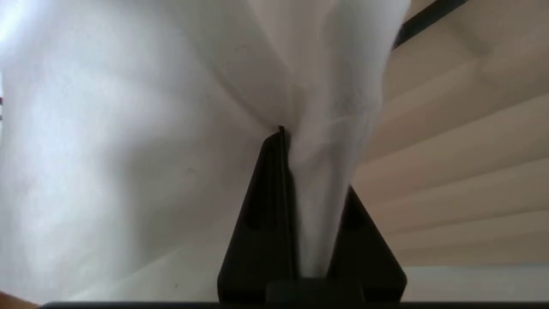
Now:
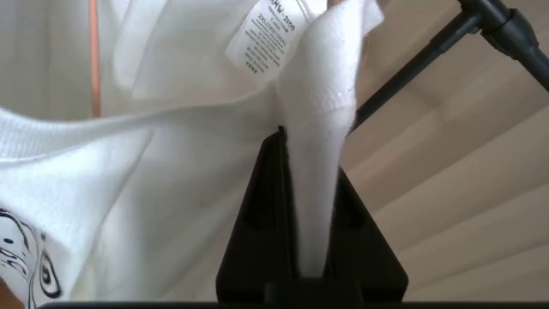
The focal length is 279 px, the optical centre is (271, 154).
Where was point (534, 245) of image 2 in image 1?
[514, 215]
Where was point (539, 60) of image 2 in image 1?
out of view
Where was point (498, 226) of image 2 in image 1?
[486, 192]
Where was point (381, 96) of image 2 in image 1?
[412, 26]
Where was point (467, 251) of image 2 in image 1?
[448, 210]
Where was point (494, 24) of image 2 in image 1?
out of view
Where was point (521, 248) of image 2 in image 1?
[500, 216]
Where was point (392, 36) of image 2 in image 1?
out of view
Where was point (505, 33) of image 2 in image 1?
out of view
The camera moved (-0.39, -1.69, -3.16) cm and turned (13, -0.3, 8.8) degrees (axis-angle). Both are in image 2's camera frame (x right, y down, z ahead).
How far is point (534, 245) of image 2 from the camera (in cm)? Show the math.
Match in image 1: (514, 215)
Lens distortion: too large to triangulate
Depth ≈ 75.7 cm
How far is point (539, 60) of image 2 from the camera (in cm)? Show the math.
Match in image 1: out of view, so can't triangulate
Depth ≈ 32.1 cm
